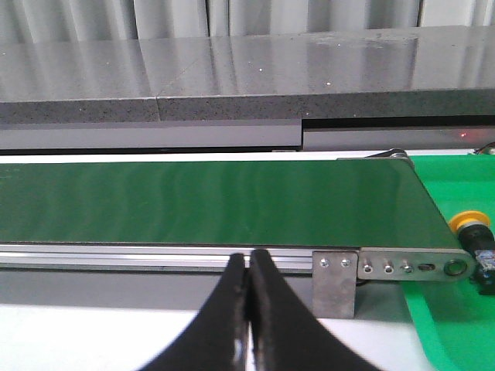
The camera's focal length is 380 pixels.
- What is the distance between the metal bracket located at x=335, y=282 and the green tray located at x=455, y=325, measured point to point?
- About 10.0cm apart.
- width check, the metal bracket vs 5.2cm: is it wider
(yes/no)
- no
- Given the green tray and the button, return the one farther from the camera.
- It would be the button.
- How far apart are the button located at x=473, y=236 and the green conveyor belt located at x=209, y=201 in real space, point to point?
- Around 24.2cm, point to point.
